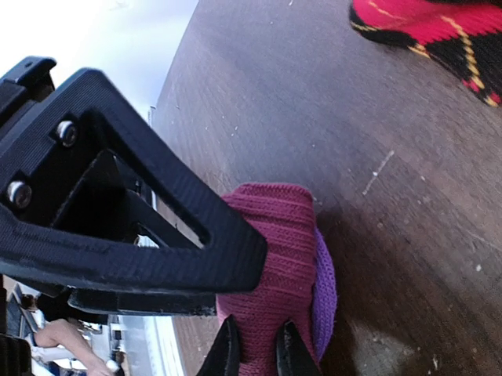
Operator: If y increases upward from the bottom of the image, is the y of the pink sock seen at (286, 258) minus the y of the black argyle sock seen at (427, 27) negative or positive?
Robot: Negative.
Operator: In the image, which direction should the black argyle sock seen at (427, 27) be nudged to increase its distance from the pink sock seen at (286, 258), right or left?
Robot: Right.
Operator: With the camera turned upside down around its lens axis, which side of the black argyle sock seen at (427, 27) would the pink sock seen at (286, 258) be on, left or right?
Robot: Right.
